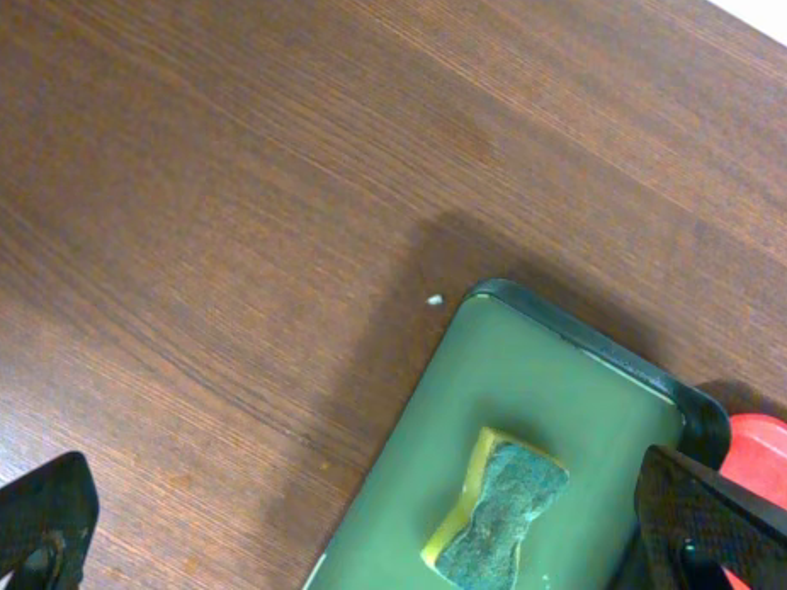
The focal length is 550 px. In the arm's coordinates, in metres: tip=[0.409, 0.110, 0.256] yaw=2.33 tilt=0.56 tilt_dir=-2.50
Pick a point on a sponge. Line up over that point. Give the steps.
Sponge: at (514, 485)
Where the gripper would land: (339, 379)
Gap right in the image: about 0.108 m
Gap up in the image: about -0.064 m
Image right, in the arm's axes = (cos(yaw), sin(yaw)) = (cos(2.33), sin(2.33)) = (-0.688, 0.725)
Image up, in the arm's axes = (-sin(yaw), cos(yaw)) = (-0.725, -0.688)
Move = gap right * image right + gap up * image up = 0.108 * (-0.688, 0.725) + (-0.064) * (-0.725, -0.688) = (-0.028, 0.122) m
Goal = tip + move = (0.409, 0.110) + (-0.028, 0.122) = (0.381, 0.232) m
Length of the move = sqrt((-0.028)^2 + 0.122^2) = 0.125 m
Lined up before moving (within 0.02 m)? 0.125 >= 0.02, so no
